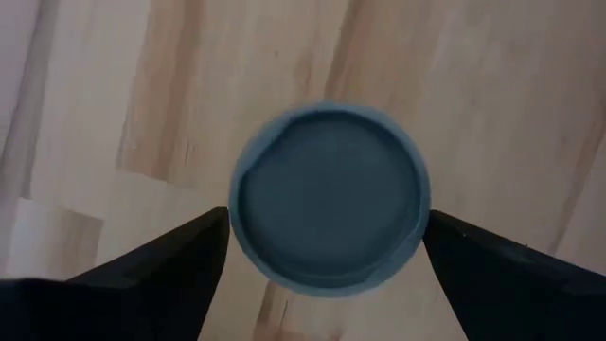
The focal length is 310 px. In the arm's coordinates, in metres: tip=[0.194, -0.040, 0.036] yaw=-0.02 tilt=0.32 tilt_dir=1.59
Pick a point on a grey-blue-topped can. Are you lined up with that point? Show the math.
Grey-blue-topped can: pixel (329, 190)
Spot straight below the gripper: (333, 226)
Offset right in the image: about -0.002 m
Offset up in the image: about 0.014 m
Image right, in the arm's axes = (cos(yaw), sin(yaw)) = (cos(-0.02), sin(-0.02)) = (1.000, -0.020)
Image up, in the arm's axes = (-sin(yaw), cos(yaw)) = (0.020, 1.000)
Move = offset right * image right + offset up * image up = -0.002 * (1.000, -0.020) + 0.014 * (0.020, 1.000) = (-0.002, 0.014) m
Target = tip + move = (0.194, -0.040) + (-0.002, 0.014) = (0.192, -0.026) m
Length of the move = sqrt((-0.002)^2 + 0.014^2) = 0.014 m
Lined up (within 0.02 m)? 0.014 < 0.02, so yes
